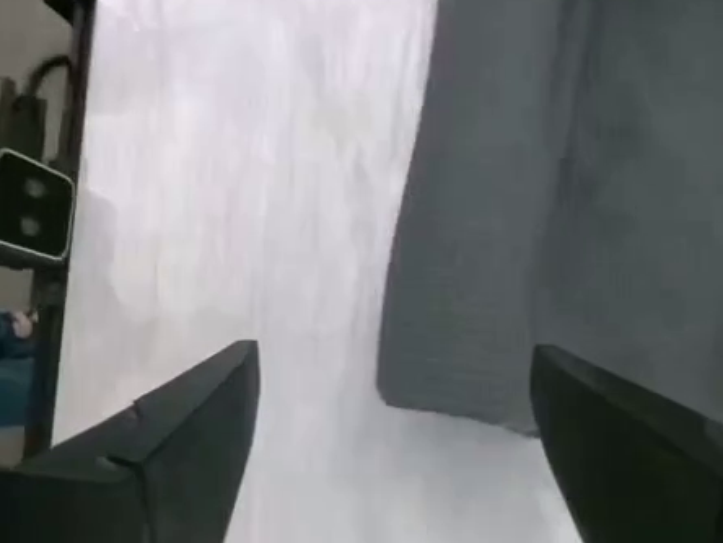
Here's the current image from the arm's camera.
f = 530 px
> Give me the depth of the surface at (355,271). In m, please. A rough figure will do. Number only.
0.22
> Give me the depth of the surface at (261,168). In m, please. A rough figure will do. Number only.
0.24
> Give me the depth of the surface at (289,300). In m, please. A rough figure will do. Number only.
0.22
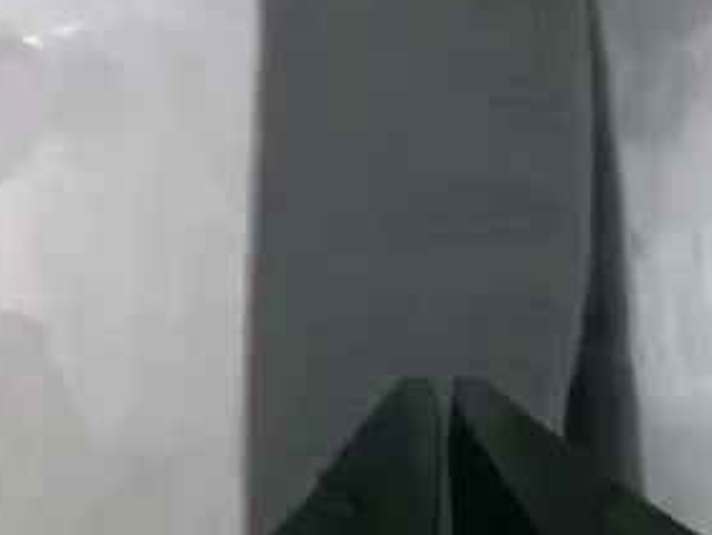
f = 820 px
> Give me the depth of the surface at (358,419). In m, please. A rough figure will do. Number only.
0.19
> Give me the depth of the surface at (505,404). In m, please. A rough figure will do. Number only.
0.10
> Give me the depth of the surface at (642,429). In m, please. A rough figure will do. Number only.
0.17
